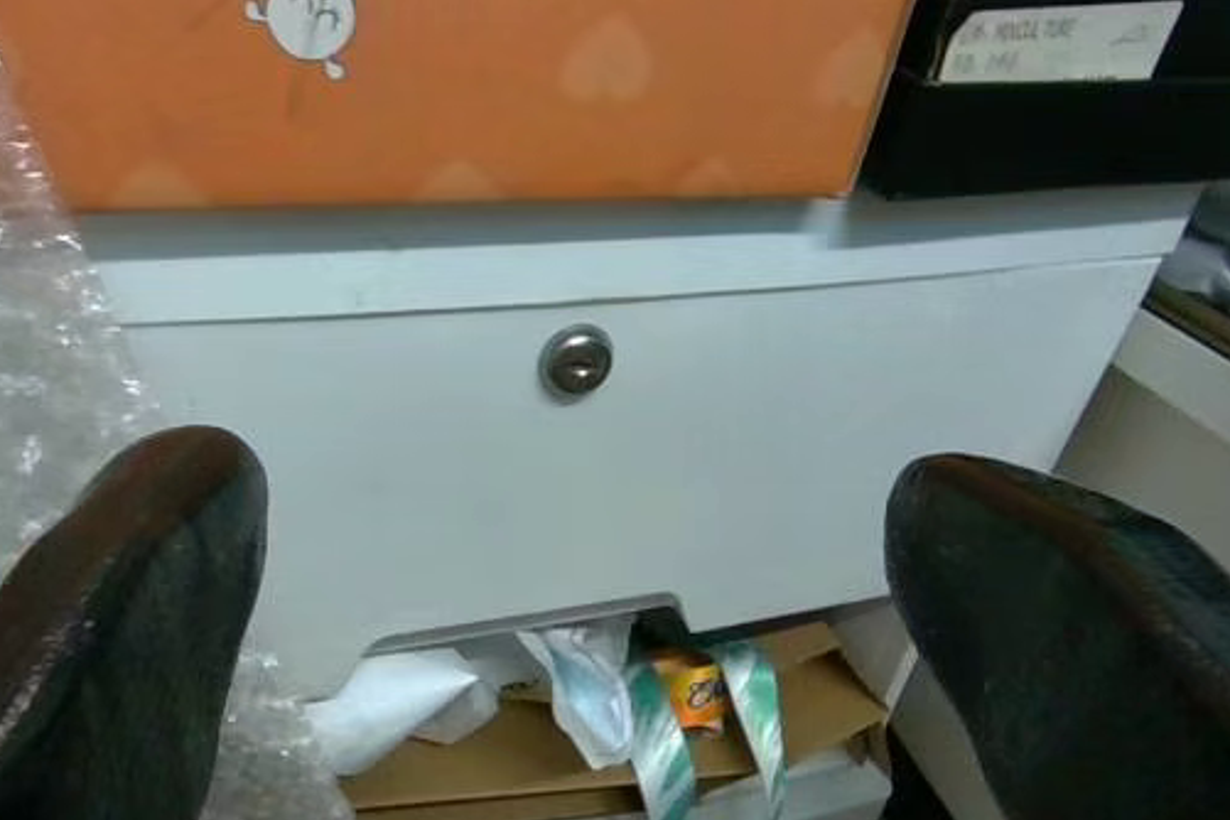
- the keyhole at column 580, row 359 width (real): 0.023 metres
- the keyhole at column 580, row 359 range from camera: 0.289 metres
